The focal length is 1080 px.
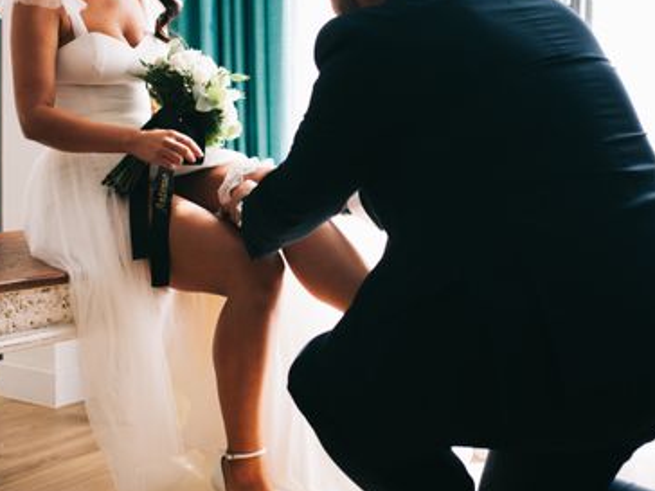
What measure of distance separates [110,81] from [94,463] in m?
1.04

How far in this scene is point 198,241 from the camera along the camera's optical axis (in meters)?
2.39

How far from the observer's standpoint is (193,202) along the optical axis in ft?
8.47

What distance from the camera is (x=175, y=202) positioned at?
246 cm

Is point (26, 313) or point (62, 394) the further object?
point (62, 394)

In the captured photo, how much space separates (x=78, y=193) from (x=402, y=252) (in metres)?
1.20

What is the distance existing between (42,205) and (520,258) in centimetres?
145

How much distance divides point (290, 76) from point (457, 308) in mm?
2110

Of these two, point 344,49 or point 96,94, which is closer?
point 344,49

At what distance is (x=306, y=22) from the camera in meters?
3.41

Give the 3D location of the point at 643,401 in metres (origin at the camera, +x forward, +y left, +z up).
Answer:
(1.45, -0.41, -0.20)

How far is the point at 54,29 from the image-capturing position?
97.5 inches

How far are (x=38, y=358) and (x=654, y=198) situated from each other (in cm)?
250

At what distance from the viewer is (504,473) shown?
180 cm

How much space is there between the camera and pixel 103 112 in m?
2.58

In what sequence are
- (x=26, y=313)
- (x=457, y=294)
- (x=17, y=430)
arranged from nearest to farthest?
(x=457, y=294) < (x=26, y=313) < (x=17, y=430)

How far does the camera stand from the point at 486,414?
146cm

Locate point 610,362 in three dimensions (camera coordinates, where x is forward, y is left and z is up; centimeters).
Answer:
(141, -36, -15)

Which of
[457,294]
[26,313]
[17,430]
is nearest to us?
[457,294]

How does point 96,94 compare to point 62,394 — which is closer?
point 96,94

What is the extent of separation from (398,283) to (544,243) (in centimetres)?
22

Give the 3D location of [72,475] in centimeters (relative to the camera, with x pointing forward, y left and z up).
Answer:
(281, 66, -59)

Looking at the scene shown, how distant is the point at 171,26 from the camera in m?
3.58
